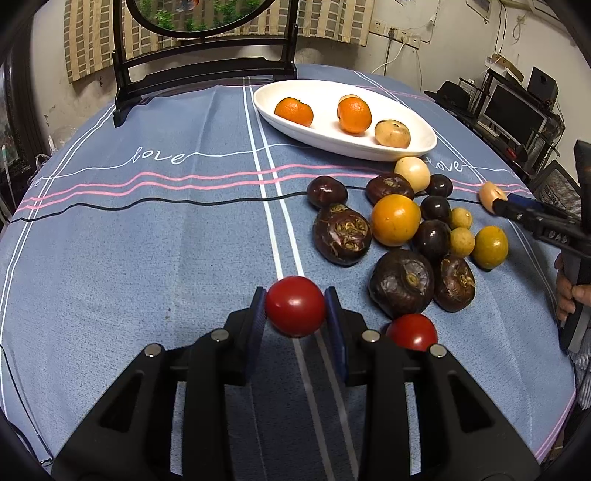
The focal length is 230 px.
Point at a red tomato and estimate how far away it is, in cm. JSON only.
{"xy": [295, 306], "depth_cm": 10.2}
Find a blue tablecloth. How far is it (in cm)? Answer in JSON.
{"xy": [147, 240], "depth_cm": 13.9}
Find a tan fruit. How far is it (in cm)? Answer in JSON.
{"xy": [393, 134], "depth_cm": 22.1}
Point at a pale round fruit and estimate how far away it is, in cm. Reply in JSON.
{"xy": [411, 172], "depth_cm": 19.0}
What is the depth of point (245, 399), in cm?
8.9
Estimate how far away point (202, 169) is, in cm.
19.4
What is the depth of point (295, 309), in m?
0.101
